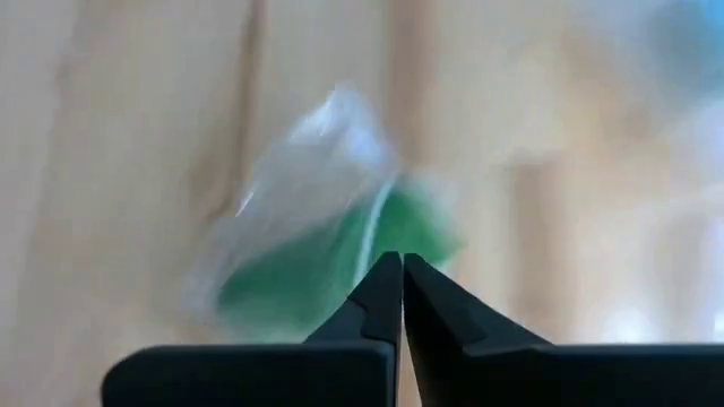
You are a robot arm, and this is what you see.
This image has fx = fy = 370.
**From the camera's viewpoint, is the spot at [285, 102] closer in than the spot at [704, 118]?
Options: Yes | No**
Yes

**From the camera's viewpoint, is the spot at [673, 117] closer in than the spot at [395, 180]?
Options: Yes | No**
No

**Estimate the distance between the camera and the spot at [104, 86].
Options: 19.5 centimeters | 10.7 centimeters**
19.5 centimeters

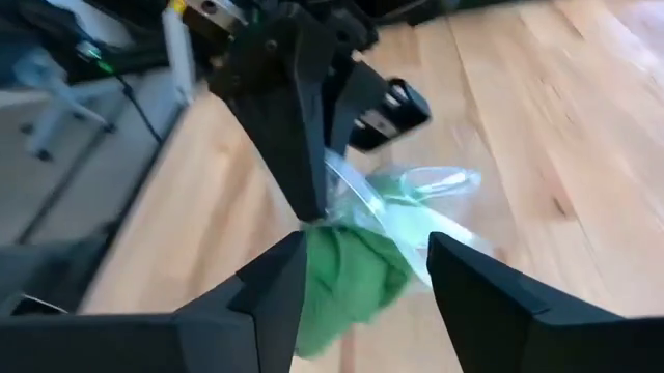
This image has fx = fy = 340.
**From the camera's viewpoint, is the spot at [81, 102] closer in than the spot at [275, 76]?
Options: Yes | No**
No

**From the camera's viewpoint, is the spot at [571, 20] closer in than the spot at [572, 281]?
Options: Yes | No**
No

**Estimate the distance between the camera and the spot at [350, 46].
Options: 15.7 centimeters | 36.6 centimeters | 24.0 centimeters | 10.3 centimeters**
15.7 centimeters

